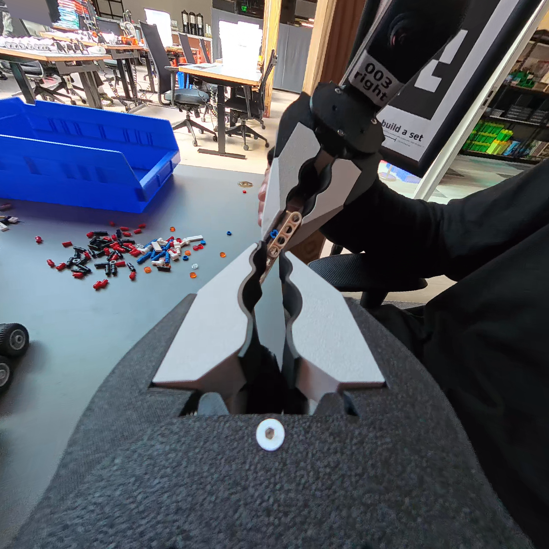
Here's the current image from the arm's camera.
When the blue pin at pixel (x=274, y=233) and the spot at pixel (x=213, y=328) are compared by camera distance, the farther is the blue pin at pixel (x=274, y=233).
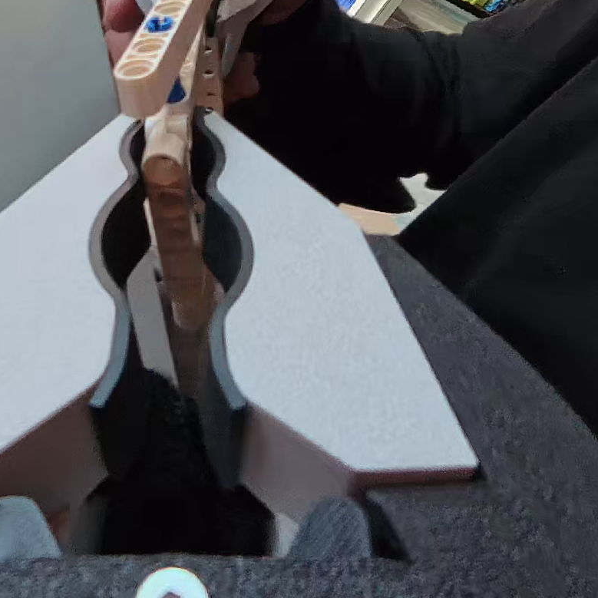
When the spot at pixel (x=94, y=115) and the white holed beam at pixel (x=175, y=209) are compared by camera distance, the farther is the spot at pixel (x=94, y=115).
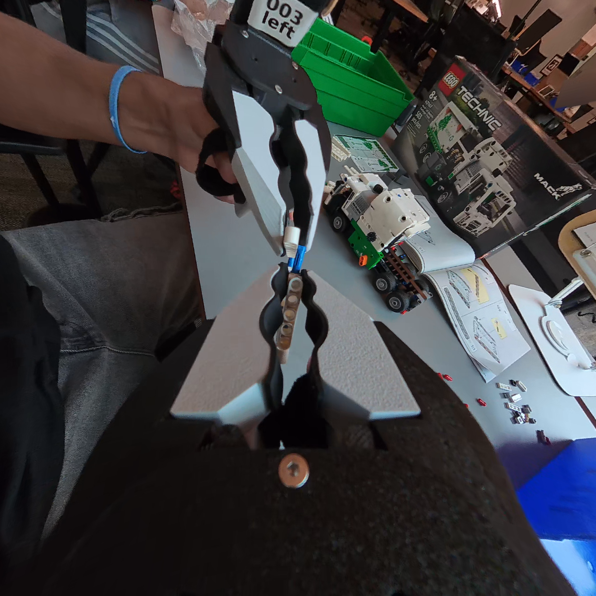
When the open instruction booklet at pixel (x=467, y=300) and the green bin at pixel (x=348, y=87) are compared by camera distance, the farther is the green bin.
